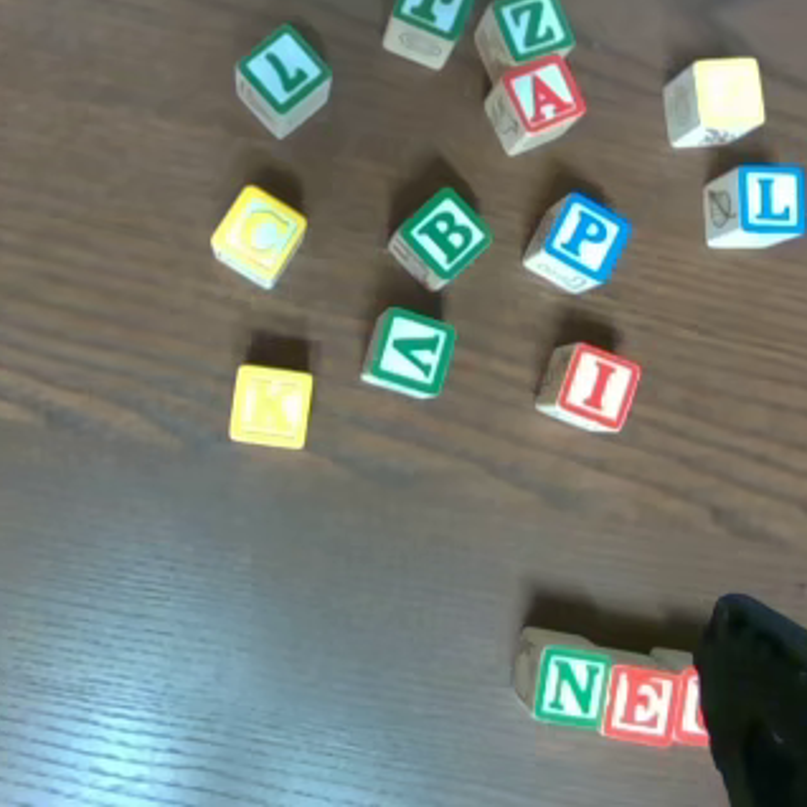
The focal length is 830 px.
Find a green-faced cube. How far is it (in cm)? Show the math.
Position in the image: (285, 74)
Opposite edges: (256, 49), (310, 113)
Size in the image = sqrt((310 - 256)**2 + (113 - 49)**2) = 84 px
Real size ~ 3.4 cm
Distance = focal length * real size / size in the image = 830 * 3.4 / 84 = 33.6 cm
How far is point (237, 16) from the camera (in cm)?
37.5
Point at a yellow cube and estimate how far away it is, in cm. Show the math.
Position in the image: (272, 389)
Opposite edges: (265, 445), (276, 370)
Size in the image = sqrt((276 - 265)**2 + (445 - 370)**2) = 76 px
Real size ~ 3.0 cm
Distance = focal length * real size / size in the image = 830 * 3.0 / 76 = 32.8 cm
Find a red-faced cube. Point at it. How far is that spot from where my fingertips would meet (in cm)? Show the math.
Where the fingertips would meet: at (330, 643), depth ~ 9.5 cm
Red-faced cube: at (590, 387), depth ~ 34.4 cm
Forward = object depth - fingertip depth = 34.4 - 9.5 = 24.9 cm
Right of the fingertips ~ 10.6 cm
Down from the fingertips ~ -1.9 cm
Straight-line distance = sqrt(forward**2 + right**2 + down**2) = sqrt(24.9**2 + 10.6**2 + (-1.9)**2) = 27.1 cm
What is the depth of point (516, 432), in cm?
37.0
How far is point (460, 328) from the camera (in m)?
0.372
